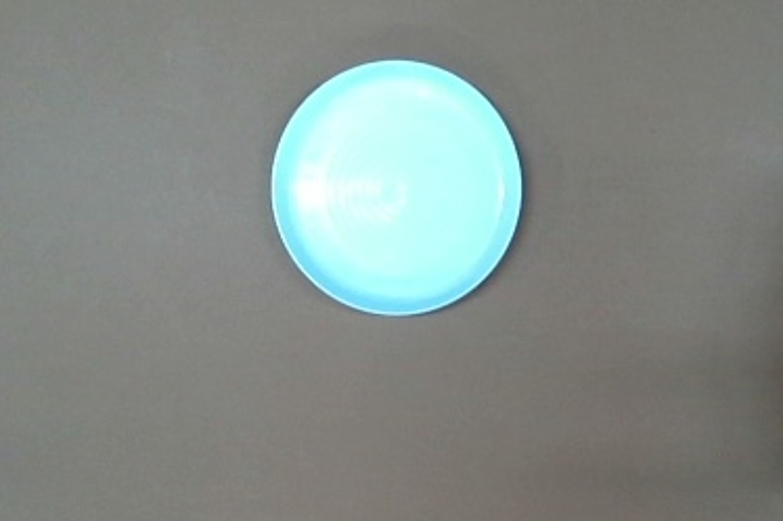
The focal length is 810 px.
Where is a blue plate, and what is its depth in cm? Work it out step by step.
Pixel: (398, 172)
Opposite edges: (396, 61), (396, 314)
Size in pixels = 314 - 61 = 253 px
True size: about 18.4 cm
Distance from the camera = focal length * true size / size in pixels = 810 * 18.4 / 253 = 58.9 cm
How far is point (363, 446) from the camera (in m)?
0.642
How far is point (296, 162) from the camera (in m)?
0.601
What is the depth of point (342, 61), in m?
0.603
